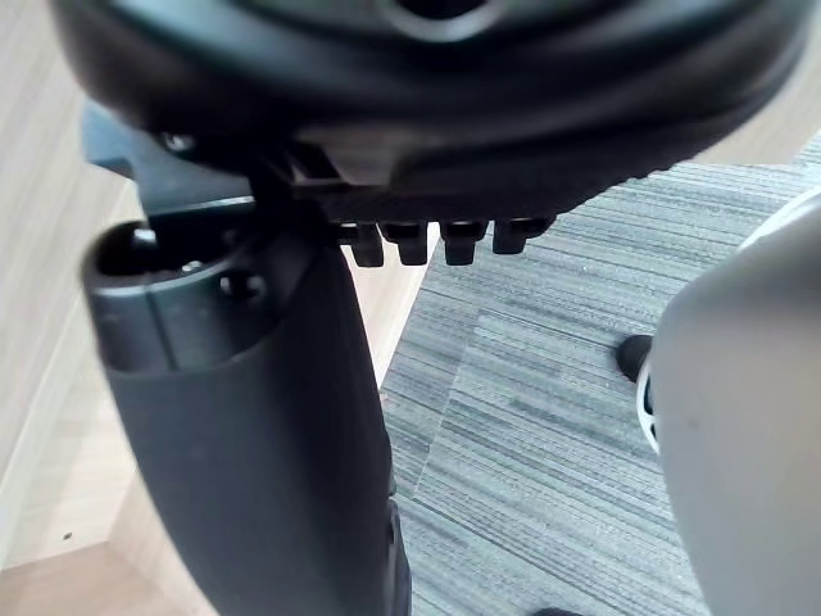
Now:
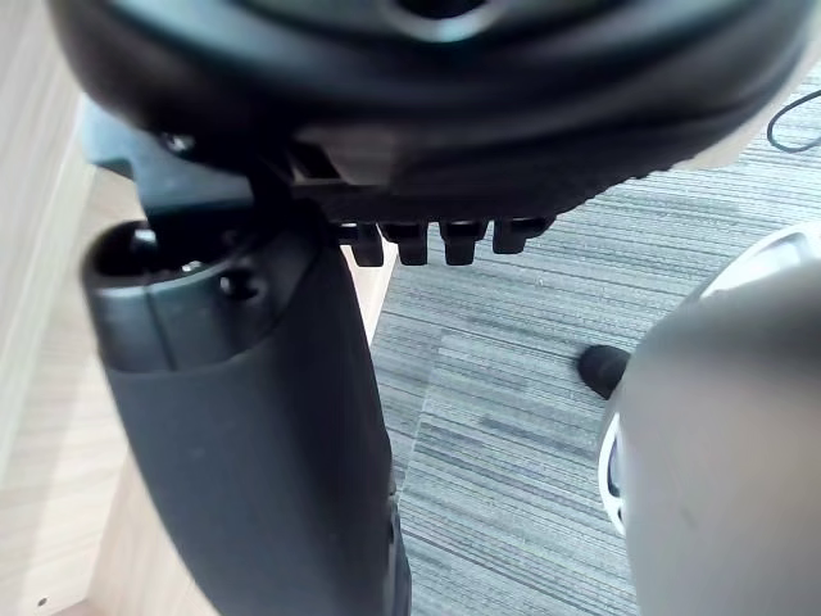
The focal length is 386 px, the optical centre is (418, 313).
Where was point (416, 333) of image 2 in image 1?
[453, 311]
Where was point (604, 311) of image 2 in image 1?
[648, 302]
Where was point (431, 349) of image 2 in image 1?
[466, 328]
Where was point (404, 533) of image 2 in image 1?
[424, 506]
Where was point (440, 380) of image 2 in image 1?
[473, 359]
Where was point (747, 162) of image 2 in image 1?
[805, 163]
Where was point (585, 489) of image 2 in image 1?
[613, 479]
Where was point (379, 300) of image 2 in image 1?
[418, 279]
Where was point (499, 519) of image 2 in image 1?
[521, 501]
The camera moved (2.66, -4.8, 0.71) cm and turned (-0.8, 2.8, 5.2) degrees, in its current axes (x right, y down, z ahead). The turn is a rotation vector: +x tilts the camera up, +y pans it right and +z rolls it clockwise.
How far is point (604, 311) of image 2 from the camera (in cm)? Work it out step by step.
Same point in image 1: (648, 302)
Lens distortion: small
With the camera's turn undone = (648, 302) rotated by (0.8, -2.8, -5.2) degrees = (621, 278)
Disparity in y = 278 - 311 = -33 px
Pixels from centre = 278 - 313 = -35 px
Depth = (focal length * move down - pixels from centre * move ahead) / disparity = (386 * (-4.8) - (-35) * 0.71) / (-33) = (-1852.8 - (-24.85)) / (-33) = -1827.95 / (-33) = 55.4 cm
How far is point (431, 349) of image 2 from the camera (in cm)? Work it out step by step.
Same point in image 1: (466, 328)
Lens distortion: small
With the camera's turn undone = (466, 328) rotated by (0.8, -2.8, -5.2) degrees = (448, 319)
Disparity in y = 319 - 349 = -30 px
Pixels from centre = 319 - 313 = 6 px
Depth = (focal length * move down - pixels from centre * move ahead) / disparity = (386 * (-4.8) - 6 * 0.71) / (-30) = (-1852.8 - 4.26) / (-30) = -1857.06 / (-30) = 61.9 cm
